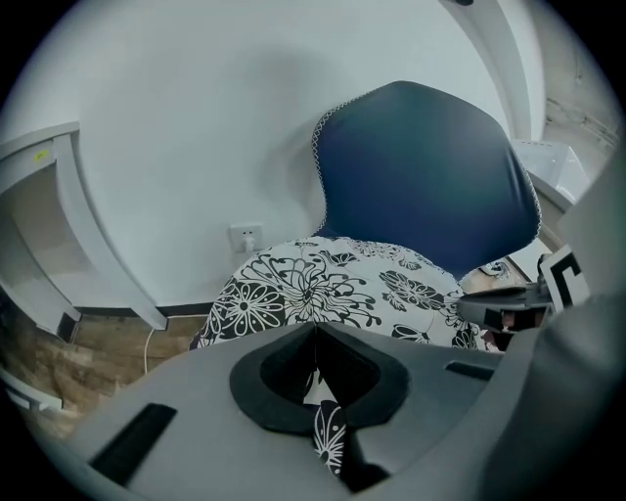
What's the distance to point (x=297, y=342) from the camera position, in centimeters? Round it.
8
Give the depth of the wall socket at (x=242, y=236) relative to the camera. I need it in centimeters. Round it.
37
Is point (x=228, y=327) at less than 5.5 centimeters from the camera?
no
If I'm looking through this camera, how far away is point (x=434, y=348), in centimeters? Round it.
5
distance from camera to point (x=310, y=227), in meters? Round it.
0.40
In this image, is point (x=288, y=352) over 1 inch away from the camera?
yes
